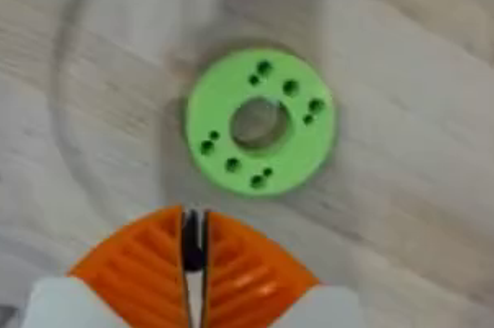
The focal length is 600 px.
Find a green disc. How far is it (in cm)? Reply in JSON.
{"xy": [257, 75], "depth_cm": 34.4}
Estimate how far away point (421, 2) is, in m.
0.35
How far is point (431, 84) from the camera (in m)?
0.37
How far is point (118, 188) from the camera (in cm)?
39.0
